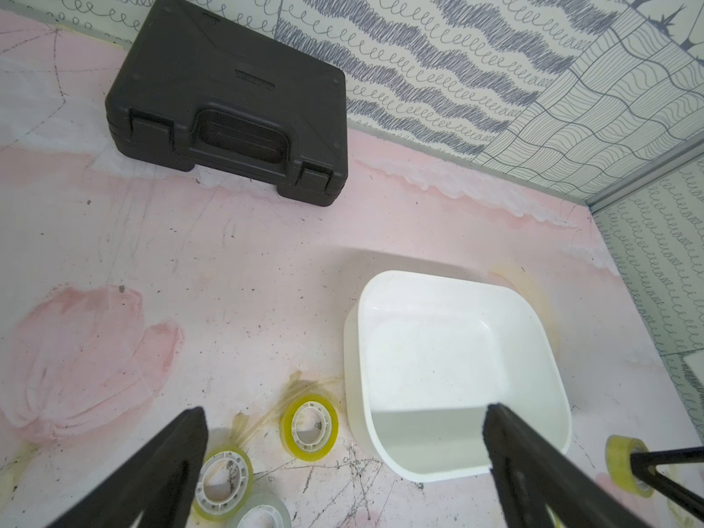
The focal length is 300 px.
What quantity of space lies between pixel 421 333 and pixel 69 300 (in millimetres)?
334

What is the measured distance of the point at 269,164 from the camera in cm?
31.4

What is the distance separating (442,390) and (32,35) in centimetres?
57.1

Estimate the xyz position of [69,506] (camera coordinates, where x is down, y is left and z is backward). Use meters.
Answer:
(0.147, 0.183, -0.190)

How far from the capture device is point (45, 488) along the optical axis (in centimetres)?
18.9

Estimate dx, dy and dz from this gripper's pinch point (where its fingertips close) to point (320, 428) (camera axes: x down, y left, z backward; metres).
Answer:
(0.091, 0.027, -0.176)

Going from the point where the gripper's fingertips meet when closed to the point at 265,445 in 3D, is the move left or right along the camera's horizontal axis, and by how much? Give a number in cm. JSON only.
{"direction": "left", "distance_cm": 7.1}

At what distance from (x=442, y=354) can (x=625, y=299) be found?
49.9cm

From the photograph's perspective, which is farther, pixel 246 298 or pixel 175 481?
pixel 246 298

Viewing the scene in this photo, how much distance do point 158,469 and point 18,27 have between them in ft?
1.557

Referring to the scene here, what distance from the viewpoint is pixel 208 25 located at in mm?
327

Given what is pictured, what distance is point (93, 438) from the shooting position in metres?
0.207

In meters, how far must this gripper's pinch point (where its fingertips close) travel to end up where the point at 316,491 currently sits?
0.205

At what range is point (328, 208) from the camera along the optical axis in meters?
0.379

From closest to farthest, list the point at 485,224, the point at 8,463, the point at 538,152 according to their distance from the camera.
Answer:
the point at 8,463 → the point at 485,224 → the point at 538,152

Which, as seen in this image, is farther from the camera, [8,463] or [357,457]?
[357,457]

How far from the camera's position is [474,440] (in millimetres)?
327

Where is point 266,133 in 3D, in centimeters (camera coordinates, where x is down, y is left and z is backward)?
(-13.3, 9.3, -31.6)

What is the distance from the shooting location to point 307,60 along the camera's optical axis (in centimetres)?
37.7

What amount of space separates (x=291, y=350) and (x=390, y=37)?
0.392m

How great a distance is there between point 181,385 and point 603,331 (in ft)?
2.085

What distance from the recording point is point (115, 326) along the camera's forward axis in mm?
237

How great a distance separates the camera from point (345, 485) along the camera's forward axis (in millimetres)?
263

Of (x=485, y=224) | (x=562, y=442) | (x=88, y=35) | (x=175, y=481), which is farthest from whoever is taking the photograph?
(x=485, y=224)

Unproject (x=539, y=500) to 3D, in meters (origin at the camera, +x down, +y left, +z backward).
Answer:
(0.058, -0.049, -0.079)

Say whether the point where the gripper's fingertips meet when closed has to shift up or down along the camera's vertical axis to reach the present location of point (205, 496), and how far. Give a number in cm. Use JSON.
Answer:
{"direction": "down", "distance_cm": 11.1}

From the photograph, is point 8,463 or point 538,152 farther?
point 538,152
